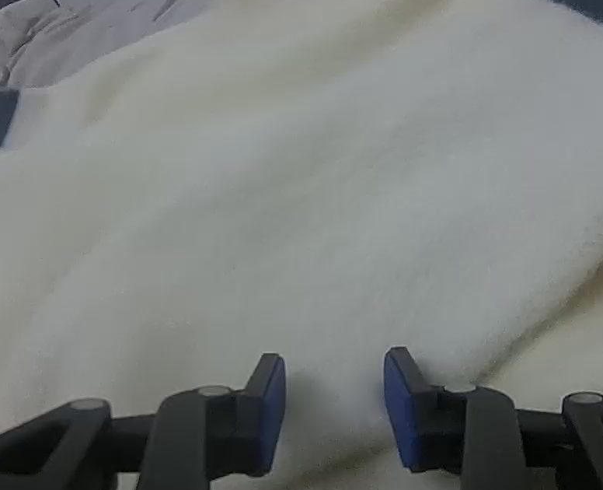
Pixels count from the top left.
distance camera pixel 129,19 64.8 centimeters from the camera.
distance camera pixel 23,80 62.6 centimeters from the camera.
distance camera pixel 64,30 72.3 centimeters from the camera.
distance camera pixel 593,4 21.6 centimeters from the camera.
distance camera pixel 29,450 7.7 centimeters from the camera.
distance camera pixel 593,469 6.6 centimeters from the camera.
